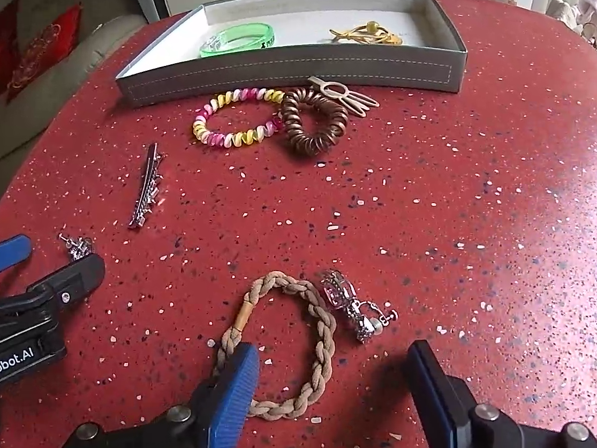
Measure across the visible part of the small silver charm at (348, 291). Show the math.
Physical size ~ 3.1 cm
Edges: (330, 269), (381, 330)
Size in pixels = sqrt((381 - 330)**2 + (330 - 269)**2) = 80 px
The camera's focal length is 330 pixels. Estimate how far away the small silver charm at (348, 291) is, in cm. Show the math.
Depth = focal length * physical size / size in pixels = 330 * 3.1 / 80 = 12.8 cm
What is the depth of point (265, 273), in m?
0.150
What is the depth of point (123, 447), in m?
0.061
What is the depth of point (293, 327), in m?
0.136
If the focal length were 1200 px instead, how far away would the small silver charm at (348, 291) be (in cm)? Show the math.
Depth = focal length * physical size / size in pixels = 1200 * 3.1 / 80 = 46.5 cm
